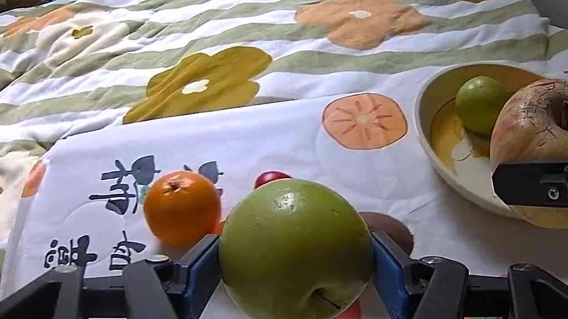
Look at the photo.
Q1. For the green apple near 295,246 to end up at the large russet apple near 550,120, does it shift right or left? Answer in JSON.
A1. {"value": "right"}

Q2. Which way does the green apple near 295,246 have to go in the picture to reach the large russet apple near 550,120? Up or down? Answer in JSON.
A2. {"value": "up"}

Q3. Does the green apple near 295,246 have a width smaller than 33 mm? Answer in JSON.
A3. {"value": false}

